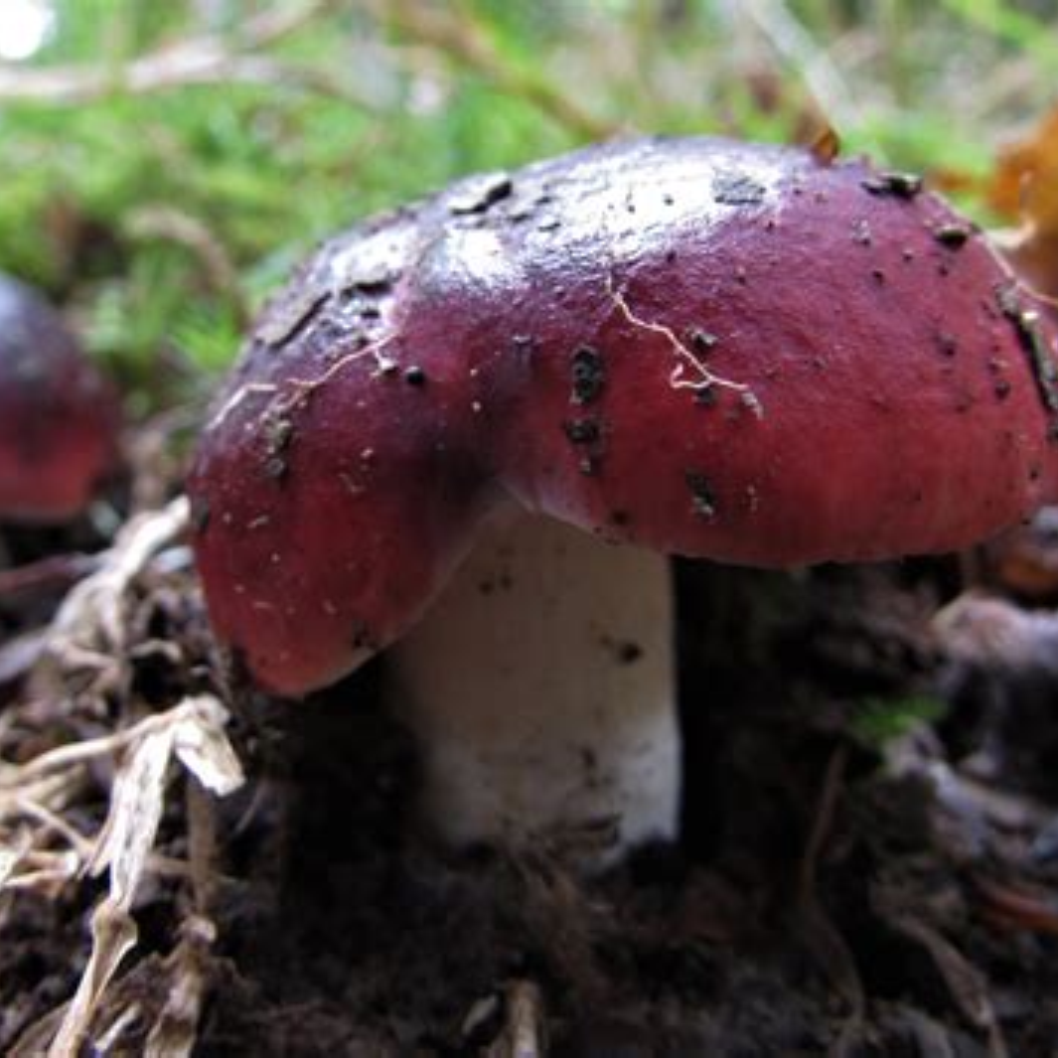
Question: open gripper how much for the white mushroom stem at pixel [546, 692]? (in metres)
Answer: around 0.025m

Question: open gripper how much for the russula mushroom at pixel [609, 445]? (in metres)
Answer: around 0.068m

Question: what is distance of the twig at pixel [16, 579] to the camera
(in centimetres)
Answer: around 22.1cm

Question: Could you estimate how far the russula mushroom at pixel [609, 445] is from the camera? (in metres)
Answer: around 0.142m

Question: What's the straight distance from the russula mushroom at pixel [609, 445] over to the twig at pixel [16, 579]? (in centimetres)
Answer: around 10.4cm

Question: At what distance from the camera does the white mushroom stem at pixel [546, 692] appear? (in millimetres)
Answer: around 172mm

